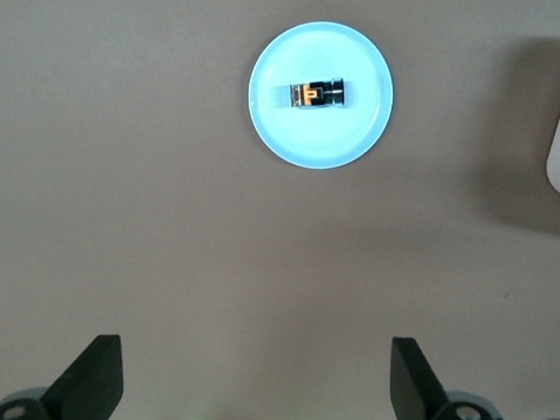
Camera distance of the spot at [87, 77], in inches? A rough figure will do. Answer: 23
quick q: the spot at [555, 336] farther from cam than the spot at [502, 79]? Write 1 for yes and 0 for no. Answer: 1
What's the distance to the orange switch @ [317, 92] from the camera position, in inches? A rough figure will do. Answer: 22
Does the spot at [173, 386] lie farther from the camera than the blue plate @ [317, 144]? Write 1 for yes and 0 for no. Answer: 1
Can you tell me which is farther away, the spot at [368, 371] or the spot at [177, 17]? Answer: spot at [368, 371]
